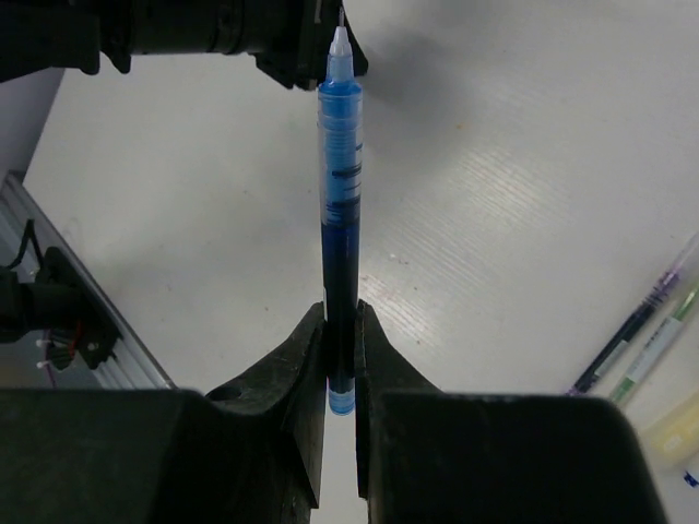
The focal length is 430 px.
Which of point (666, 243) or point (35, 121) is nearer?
point (666, 243)

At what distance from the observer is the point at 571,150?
31.1 centimetres

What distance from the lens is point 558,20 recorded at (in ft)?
1.043

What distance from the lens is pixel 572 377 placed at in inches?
11.99

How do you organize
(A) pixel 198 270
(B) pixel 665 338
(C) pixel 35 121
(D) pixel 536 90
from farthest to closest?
(C) pixel 35 121 → (A) pixel 198 270 → (D) pixel 536 90 → (B) pixel 665 338

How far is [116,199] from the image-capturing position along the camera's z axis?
57.0 cm

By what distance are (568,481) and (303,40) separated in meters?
0.316

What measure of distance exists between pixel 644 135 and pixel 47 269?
2.379ft

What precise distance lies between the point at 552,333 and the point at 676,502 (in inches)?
4.97

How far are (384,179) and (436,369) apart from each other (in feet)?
0.554

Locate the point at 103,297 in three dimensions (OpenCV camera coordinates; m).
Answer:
(-0.342, 0.051, 0.573)

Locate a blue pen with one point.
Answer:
[339, 165]

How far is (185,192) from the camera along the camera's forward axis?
50.5cm

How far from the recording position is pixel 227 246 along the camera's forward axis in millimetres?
468

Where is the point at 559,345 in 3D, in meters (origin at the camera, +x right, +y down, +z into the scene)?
(0.146, 0.062, 0.310)

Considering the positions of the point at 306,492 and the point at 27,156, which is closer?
the point at 306,492

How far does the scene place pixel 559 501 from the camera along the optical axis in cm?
3.0

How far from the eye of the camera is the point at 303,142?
0.425m
